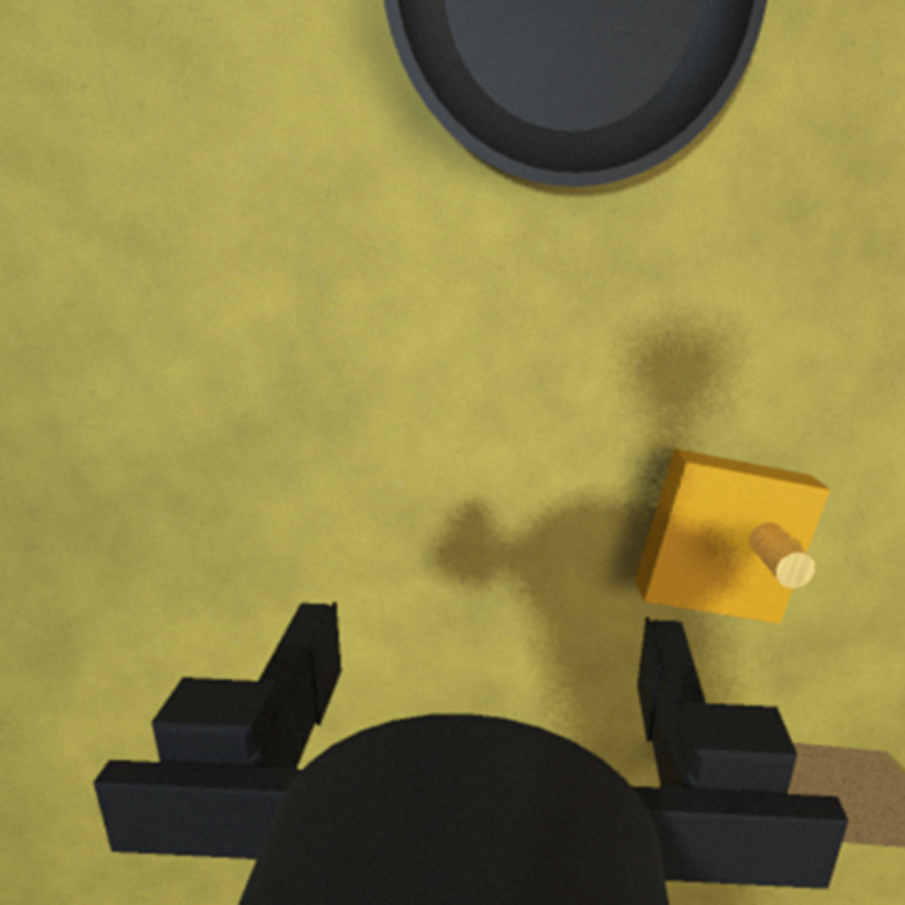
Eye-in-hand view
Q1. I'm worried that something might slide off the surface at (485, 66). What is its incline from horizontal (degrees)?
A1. roughly 0°

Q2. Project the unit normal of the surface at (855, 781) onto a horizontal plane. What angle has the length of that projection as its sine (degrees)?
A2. roughly 90°

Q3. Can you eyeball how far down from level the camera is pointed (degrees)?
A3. roughly 71°

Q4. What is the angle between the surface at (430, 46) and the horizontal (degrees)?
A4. roughly 34°

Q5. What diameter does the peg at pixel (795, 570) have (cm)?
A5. roughly 1.7 cm

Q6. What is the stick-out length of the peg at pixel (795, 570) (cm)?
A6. roughly 3.1 cm

